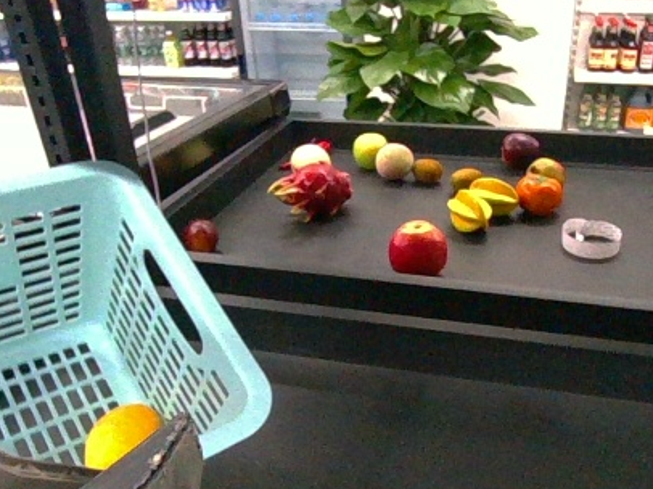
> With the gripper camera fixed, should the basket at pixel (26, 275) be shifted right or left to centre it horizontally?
right
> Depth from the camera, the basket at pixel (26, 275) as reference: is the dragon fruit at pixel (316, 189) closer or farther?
farther
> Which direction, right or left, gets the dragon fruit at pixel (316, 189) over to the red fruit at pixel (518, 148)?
right
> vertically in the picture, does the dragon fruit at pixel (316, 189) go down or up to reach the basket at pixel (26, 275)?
down
